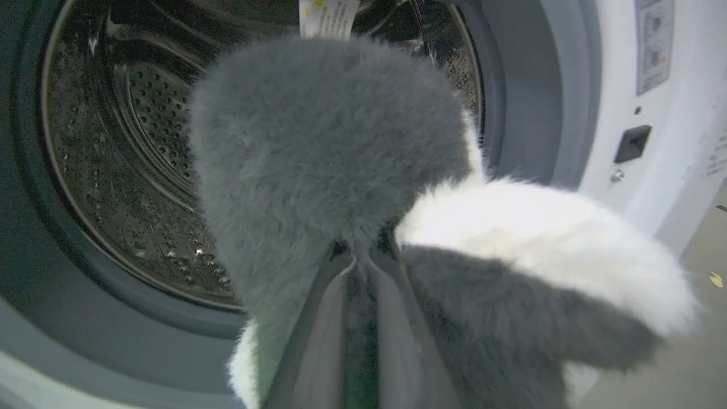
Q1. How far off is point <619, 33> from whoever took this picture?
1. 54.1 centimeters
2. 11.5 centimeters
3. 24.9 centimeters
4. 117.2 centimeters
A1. 2

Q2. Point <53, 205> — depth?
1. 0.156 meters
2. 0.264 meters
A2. 1

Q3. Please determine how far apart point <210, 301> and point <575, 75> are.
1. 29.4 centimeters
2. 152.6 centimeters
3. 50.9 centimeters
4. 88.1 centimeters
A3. 1

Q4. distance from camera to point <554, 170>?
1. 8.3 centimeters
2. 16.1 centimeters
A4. 2

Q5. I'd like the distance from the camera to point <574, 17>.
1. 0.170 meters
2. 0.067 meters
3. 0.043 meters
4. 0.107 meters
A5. 4

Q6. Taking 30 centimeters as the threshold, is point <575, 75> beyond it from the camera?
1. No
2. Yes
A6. 1

